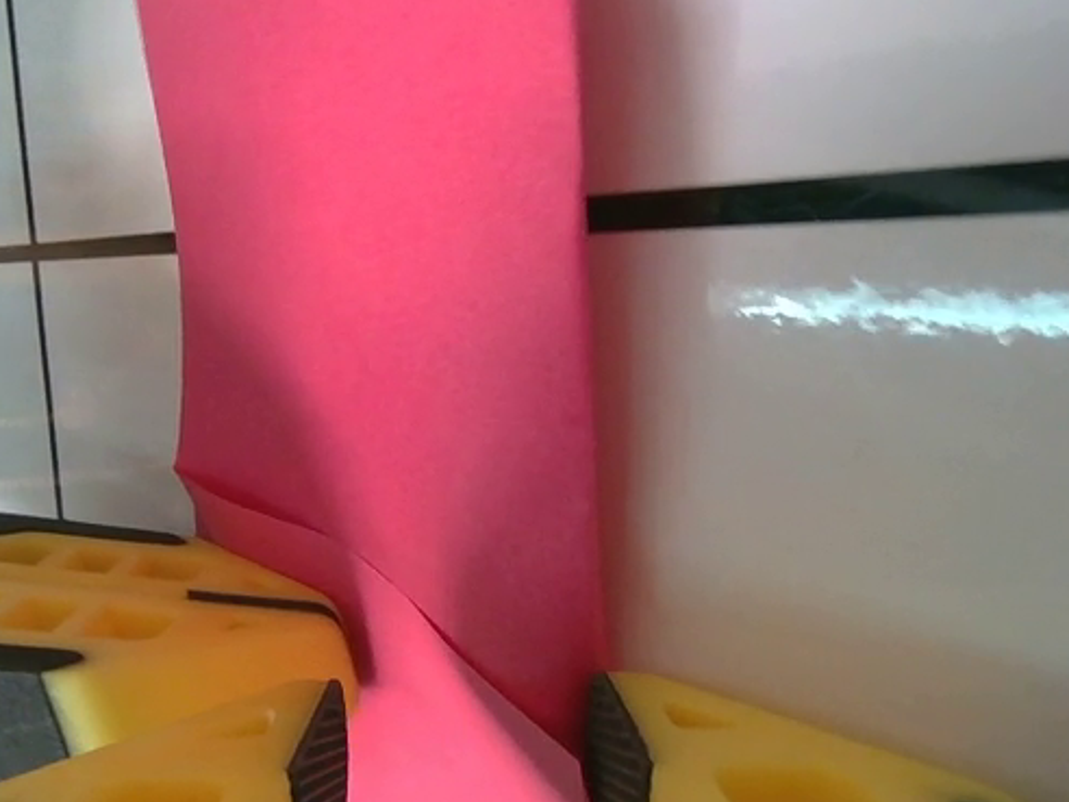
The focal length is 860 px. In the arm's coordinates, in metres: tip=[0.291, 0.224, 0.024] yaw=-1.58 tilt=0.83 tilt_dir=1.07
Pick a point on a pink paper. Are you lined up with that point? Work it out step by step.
Pink paper: pixel (359, 38)
Going straight down, the gripper lands at: (539, 685)
Gap right in the image ~ -0.023 m
Gap up in the image ~ 0.079 m
Image right, in the arm's axes = (cos(yaw), sin(yaw)) = (cos(-1.58), sin(-1.58)) = (-0.009, -1.000)
Image up, in the arm's axes = (-sin(yaw), cos(yaw)) = (1.000, -0.009)
Move = gap right * image right + gap up * image up = -0.023 * (-0.009, -1.000) + 0.079 * (1.000, -0.009) = (0.079, 0.022) m
New position = tip + move = (0.291, 0.224) + (0.079, 0.022) = (0.370, 0.246) m
Distance to move = sqrt(0.079**2 + 0.022**2) = 0.082 m
Lined up (within 0.02 m)? 0.082 >= 0.02, so no
